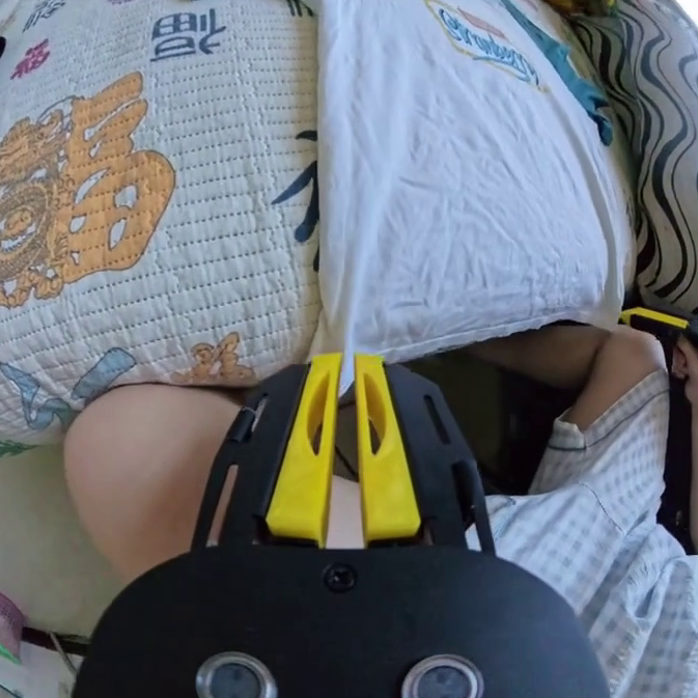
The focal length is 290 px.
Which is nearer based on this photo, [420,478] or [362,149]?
[420,478]

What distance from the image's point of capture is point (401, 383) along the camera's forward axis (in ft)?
0.335

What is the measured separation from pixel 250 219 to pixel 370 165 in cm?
9.7

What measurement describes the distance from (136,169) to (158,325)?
10.9 cm

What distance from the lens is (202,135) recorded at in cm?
15.1

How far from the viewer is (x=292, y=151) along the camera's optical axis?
6.84 inches

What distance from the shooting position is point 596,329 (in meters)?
0.454

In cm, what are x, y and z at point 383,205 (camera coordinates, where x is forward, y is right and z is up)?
(19.8, 2.5, 10.5)

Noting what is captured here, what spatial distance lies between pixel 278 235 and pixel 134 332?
11.3 centimetres

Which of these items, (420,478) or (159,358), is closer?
(420,478)

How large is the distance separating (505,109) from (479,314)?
0.804 ft

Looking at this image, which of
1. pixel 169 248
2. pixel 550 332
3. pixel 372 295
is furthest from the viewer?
pixel 550 332

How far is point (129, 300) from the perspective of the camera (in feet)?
0.486

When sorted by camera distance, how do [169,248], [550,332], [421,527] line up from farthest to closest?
[550,332] → [169,248] → [421,527]

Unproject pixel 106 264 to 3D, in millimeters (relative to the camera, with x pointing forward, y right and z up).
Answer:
(139, -151, 52)

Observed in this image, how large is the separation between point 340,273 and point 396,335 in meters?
0.074

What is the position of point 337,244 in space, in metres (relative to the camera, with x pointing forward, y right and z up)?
(0.188, -0.008, 0.070)

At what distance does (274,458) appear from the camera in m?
0.075

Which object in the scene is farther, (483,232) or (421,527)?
(483,232)

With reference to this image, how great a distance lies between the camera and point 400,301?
0.730 ft

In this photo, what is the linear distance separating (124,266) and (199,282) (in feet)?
0.167

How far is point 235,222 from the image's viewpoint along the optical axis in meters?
0.166

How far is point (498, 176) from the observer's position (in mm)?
236
